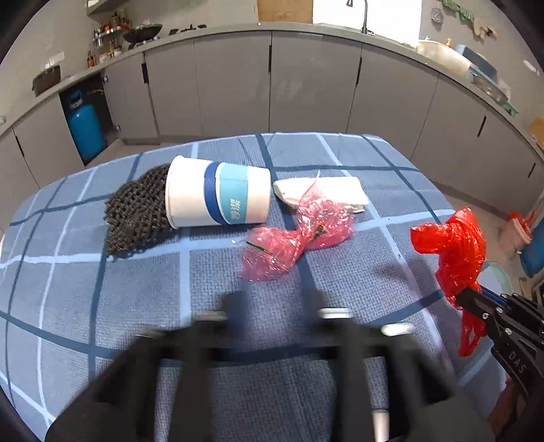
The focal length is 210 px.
Going straight from the surface at (347, 303) to the surface at (127, 81) covers 170 cm.
From the lens, the surface at (180, 150) is about 31 cm away.
Of the surface at (397, 140) and the surface at (318, 158), the one nearer the lens is the surface at (318, 158).
